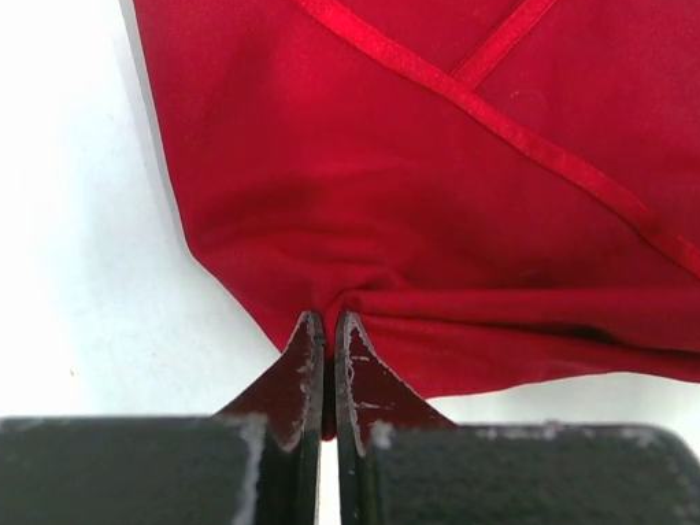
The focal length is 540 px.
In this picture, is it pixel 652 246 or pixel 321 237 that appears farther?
pixel 652 246

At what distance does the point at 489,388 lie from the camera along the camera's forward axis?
192 millimetres

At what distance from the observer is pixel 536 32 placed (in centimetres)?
18.7

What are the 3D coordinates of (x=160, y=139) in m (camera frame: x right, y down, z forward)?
(-0.057, -0.037, 0.158)

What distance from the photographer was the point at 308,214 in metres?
0.169

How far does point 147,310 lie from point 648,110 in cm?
19.0

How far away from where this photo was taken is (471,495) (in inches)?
1.25

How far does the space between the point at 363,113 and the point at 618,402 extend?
15.1 centimetres

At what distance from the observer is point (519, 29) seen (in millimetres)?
186

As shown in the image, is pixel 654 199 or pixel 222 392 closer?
pixel 222 392

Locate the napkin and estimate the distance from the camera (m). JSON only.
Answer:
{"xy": [443, 161], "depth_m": 0.181}

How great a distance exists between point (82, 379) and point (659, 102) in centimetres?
22.2

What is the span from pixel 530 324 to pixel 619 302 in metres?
0.034

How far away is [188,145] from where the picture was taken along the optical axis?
0.159 metres

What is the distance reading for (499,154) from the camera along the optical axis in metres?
0.188

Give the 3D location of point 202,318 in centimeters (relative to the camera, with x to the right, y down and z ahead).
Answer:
(-4.7, 1.8, 16.9)

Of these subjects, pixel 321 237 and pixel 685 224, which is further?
pixel 685 224

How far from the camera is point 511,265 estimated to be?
192 millimetres
